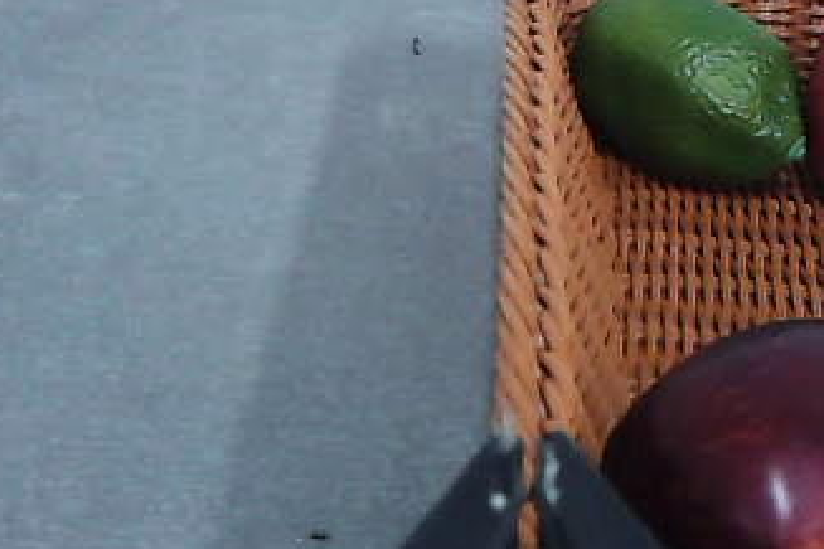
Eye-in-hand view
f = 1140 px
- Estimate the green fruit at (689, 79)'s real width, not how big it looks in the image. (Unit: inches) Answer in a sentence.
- The real-world width of the green fruit at (689, 79) is close to 3.2 inches.
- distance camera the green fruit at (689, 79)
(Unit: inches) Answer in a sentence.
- The picture puts the green fruit at (689, 79) at a depth of 13.7 inches.
